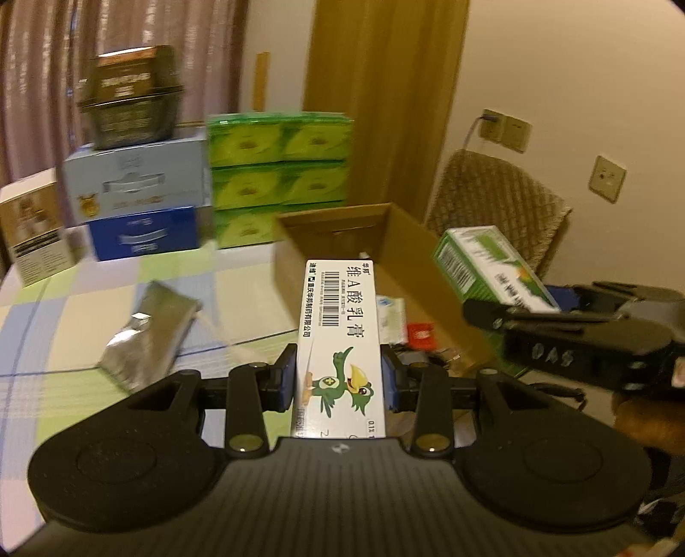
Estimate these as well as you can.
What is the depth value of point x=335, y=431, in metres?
0.110 metres
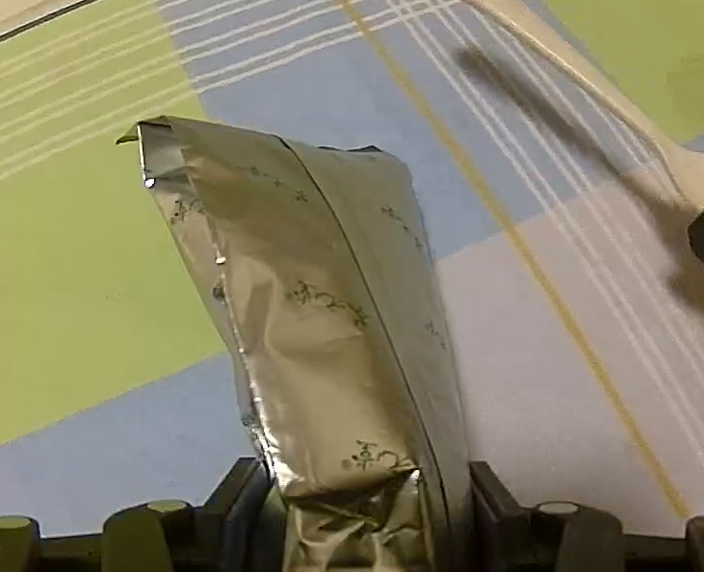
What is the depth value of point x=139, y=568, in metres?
0.082 metres
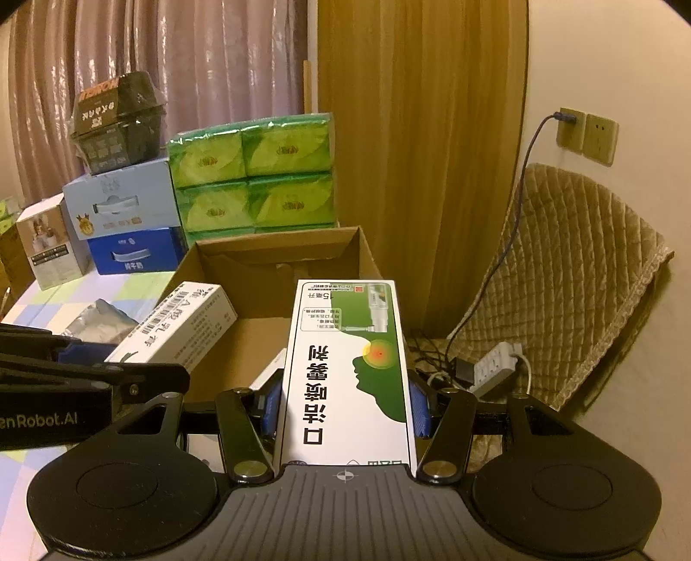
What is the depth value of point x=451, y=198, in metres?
0.692 metres
